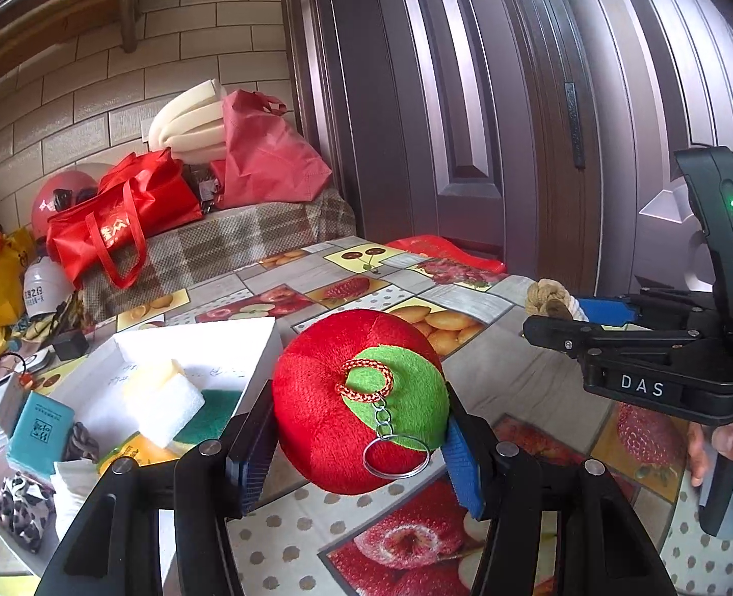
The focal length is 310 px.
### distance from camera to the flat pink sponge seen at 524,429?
I'd need a view that shows the flat pink sponge, and this one doesn't.

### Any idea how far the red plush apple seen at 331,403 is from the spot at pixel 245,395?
That's roughly 14.4 cm.

